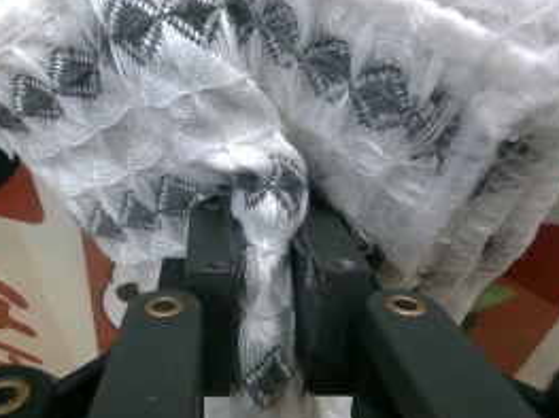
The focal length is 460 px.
Of point x=411, y=96 and point x=20, y=289, the one farther from the camera is point x=20, y=289.
The distance between the lens and point x=283, y=385 is 3.4 in.
As far as I can tell, point x=460, y=166 is 3.1 in from the camera.
The distance of point x=20, y=289 from point x=411, y=96 is about 6.2 in.
The estimated depth of point x=122, y=230 from the camera is 3.8 in.
